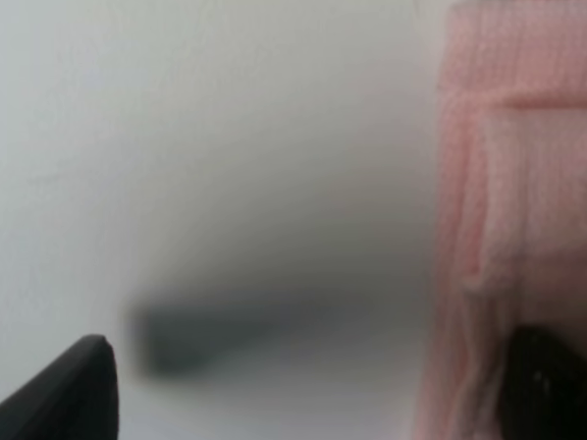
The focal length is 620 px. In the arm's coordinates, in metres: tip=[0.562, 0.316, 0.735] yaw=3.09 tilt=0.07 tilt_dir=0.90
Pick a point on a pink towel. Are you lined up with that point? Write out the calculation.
Pink towel: pixel (525, 162)
Where the gripper would land: (303, 342)
Gap right in the image ≈ 0.037 m
Gap up in the image ≈ 0.042 m
Image right, in the arm's axes = (cos(yaw), sin(yaw)) = (cos(3.09), sin(3.09)) = (-0.999, 0.052)
Image up, in the arm's axes = (-sin(yaw), cos(yaw)) = (-0.052, -0.999)
Move = gap right × image right + gap up × image up = 0.037 × (-0.999, 0.052) + 0.042 × (-0.052, -0.999) = (-0.039, -0.040) m
Target = tip + move = (0.562, 0.316) + (-0.039, -0.040) = (0.523, 0.276) m
Distance to move = √((-0.039)² + (-0.040)²) = 0.056 m
Lined up (within 0.02 m)? 0.056 ≥ 0.02, so no
